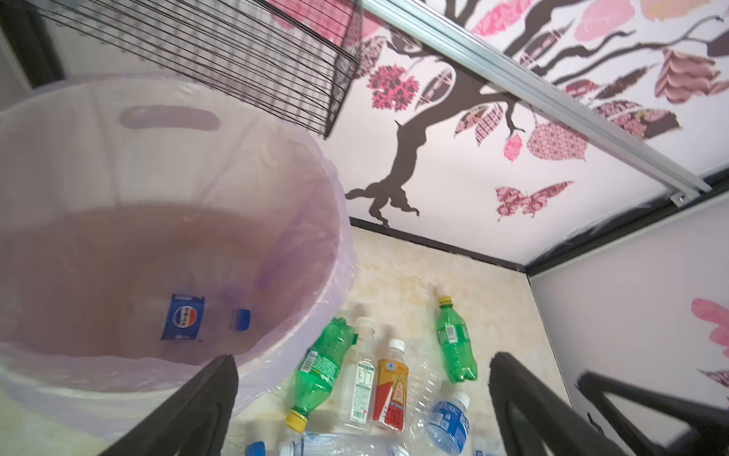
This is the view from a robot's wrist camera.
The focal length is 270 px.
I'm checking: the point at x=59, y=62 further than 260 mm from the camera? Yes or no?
yes
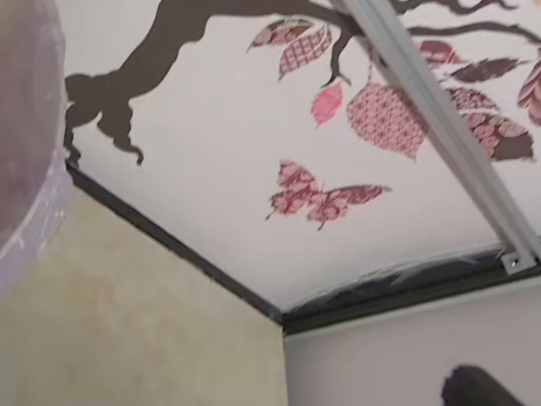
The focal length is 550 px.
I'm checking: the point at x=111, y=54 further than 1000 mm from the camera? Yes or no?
no
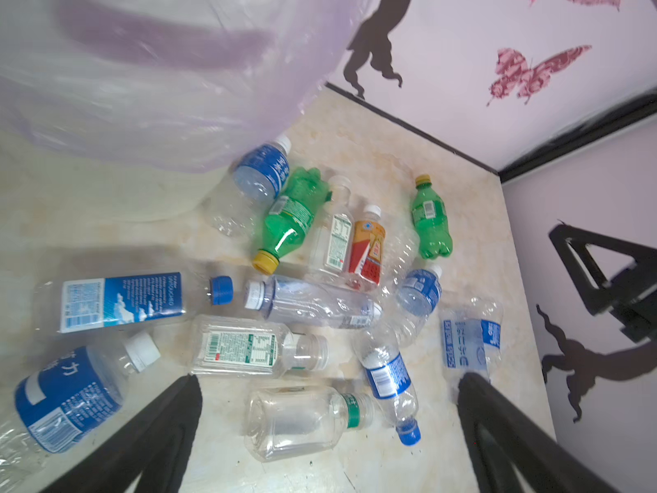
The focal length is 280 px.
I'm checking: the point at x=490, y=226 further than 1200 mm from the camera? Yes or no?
no
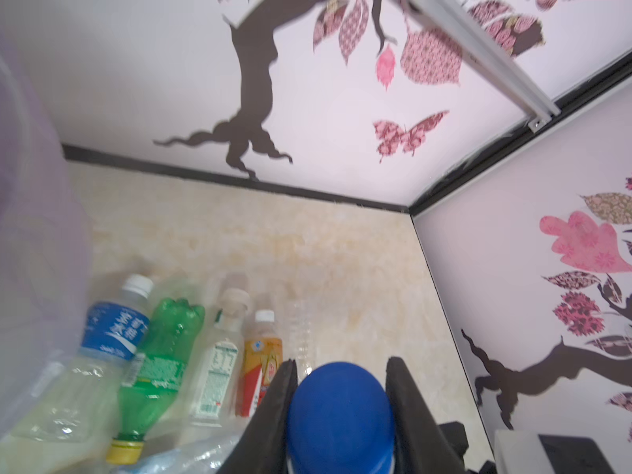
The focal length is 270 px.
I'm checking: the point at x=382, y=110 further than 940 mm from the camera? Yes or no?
no
